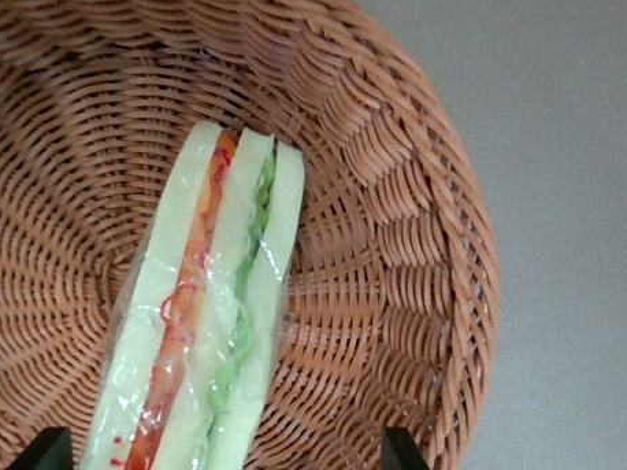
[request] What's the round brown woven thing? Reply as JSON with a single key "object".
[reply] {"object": "basket"}
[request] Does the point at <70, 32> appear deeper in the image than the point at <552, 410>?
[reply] no
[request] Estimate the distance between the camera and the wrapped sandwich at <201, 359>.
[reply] 0.152 metres
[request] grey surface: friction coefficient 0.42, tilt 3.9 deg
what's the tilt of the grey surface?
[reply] The grey surface's tilt is 3.9 deg.
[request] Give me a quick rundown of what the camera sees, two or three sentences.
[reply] A sandwich in clear plastic wrap lies in a round brown wicker basket, with orange-red and green fillings showing between pale bread slices. The basket sits on a plain grey surface. Two dark gripper fingertips poke in at the bottom edge.
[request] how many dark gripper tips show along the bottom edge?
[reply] Two dark gripper tips are visible.
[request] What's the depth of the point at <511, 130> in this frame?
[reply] 0.243 metres
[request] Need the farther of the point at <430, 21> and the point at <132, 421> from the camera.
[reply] the point at <430, 21>
